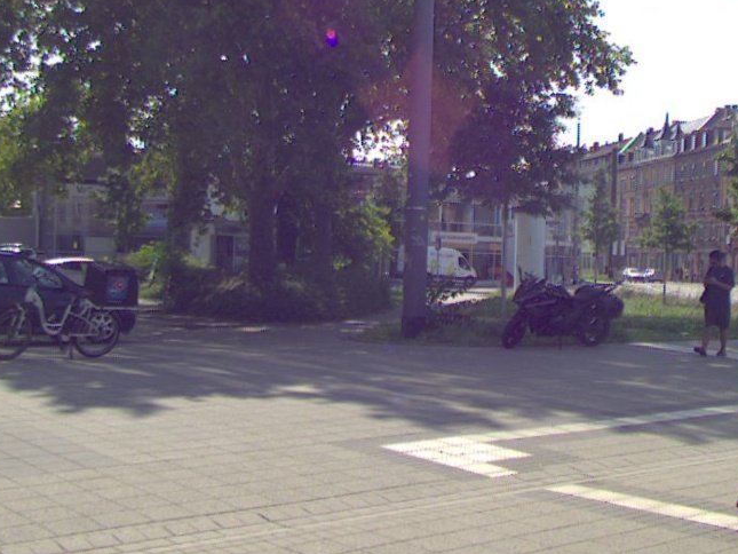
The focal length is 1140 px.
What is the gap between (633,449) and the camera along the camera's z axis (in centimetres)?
927

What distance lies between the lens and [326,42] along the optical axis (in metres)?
21.8

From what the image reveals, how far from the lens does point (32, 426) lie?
9407 mm

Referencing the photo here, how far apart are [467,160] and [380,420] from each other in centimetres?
1215

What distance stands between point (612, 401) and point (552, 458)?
3.38 meters

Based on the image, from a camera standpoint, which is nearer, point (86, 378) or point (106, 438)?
point (106, 438)

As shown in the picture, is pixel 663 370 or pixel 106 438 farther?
pixel 663 370

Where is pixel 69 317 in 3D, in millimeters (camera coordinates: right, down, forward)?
(-3971, 515, 15053)

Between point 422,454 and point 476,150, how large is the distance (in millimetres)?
12728

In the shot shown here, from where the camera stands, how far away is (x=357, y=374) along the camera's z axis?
13.4 metres

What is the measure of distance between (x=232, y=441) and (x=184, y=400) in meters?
2.03

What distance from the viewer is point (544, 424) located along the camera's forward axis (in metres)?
10.4

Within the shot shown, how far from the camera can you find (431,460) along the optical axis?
8.53m

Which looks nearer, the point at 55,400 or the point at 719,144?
the point at 55,400

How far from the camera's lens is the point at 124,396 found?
36.7 ft

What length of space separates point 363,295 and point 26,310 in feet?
59.0

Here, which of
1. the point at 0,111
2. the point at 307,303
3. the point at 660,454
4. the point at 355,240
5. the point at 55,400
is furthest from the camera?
the point at 355,240

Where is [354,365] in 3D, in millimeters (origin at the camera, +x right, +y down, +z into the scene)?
(-197, 1077, 14299)

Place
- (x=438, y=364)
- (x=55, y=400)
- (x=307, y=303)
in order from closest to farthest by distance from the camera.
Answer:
(x=55, y=400), (x=438, y=364), (x=307, y=303)

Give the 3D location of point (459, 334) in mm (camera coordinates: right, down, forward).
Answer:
(1495, 931, 18920)

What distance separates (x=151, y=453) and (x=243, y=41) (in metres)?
11.9

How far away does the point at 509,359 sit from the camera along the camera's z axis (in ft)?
50.8

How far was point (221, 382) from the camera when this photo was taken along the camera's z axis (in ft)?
40.4
